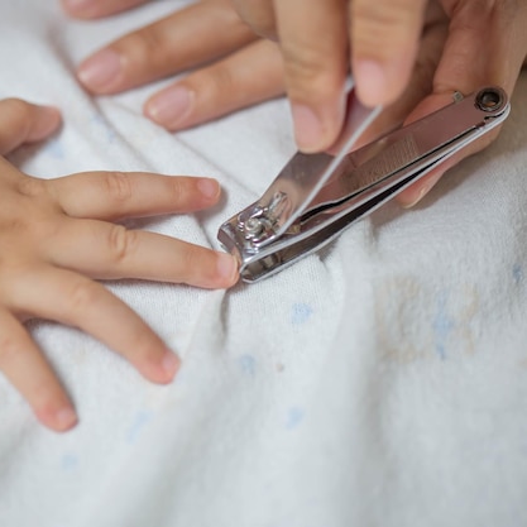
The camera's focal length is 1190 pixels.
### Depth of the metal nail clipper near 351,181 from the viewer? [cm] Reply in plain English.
The metal nail clipper near 351,181 is at a depth of 21.5cm.

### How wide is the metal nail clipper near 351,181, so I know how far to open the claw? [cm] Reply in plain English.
Width-wise, the metal nail clipper near 351,181 comes in at 1.3cm.

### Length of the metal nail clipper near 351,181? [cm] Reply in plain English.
The longest measurement of the metal nail clipper near 351,181 is around 5.7cm.

